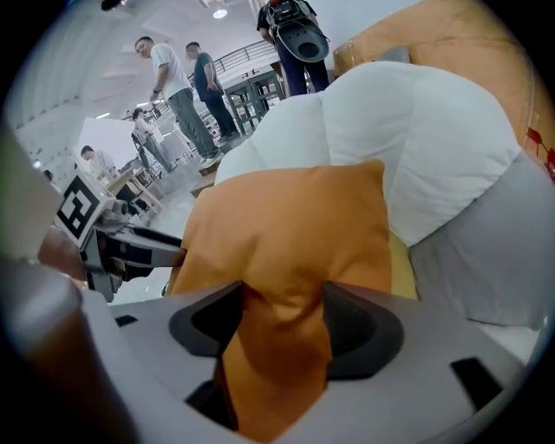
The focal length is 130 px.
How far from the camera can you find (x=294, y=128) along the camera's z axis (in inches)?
12.28

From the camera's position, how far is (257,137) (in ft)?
1.187

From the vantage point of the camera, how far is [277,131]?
13.07 inches

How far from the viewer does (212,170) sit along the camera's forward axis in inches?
56.33

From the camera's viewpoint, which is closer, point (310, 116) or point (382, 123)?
point (382, 123)

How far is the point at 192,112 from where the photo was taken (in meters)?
0.927

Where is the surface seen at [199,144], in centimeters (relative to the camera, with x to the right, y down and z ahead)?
(-88.3, -80.2, 120.1)

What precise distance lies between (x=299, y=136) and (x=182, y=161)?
3.151 m

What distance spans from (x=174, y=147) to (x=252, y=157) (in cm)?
298.2

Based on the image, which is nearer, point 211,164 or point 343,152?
point 343,152

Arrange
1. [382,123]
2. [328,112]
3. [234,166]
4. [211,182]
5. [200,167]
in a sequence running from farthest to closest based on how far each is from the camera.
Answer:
[200,167]
[211,182]
[234,166]
[328,112]
[382,123]

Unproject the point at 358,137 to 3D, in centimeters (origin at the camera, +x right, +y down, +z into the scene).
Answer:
(17.4, -17.4, 23.4)

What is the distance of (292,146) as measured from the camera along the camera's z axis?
32.6cm

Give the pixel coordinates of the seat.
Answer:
(408,130)

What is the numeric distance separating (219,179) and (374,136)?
0.440 metres

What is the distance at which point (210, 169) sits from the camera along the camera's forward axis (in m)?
1.419

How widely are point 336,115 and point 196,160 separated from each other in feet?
6.986

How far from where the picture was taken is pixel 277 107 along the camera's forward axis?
323 mm
